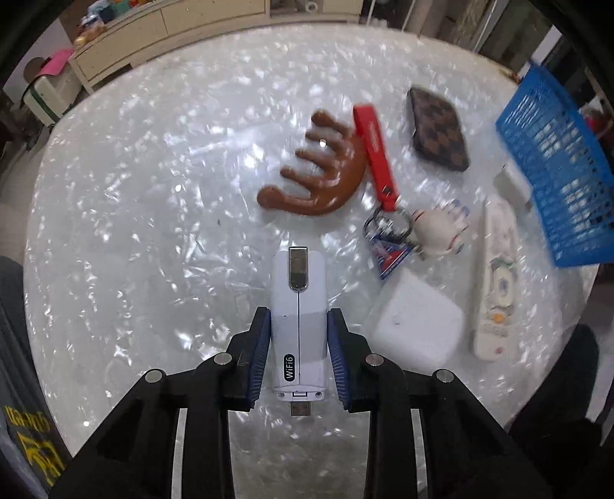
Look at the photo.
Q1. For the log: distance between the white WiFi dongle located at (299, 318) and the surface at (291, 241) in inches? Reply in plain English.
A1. Around 2.0 inches.

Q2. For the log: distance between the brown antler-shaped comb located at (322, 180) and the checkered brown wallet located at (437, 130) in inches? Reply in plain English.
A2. Around 4.7 inches.

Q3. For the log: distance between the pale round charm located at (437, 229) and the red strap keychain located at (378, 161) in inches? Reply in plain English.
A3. Around 2.4 inches.

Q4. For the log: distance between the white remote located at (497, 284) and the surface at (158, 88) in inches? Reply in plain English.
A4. Around 14.8 inches.

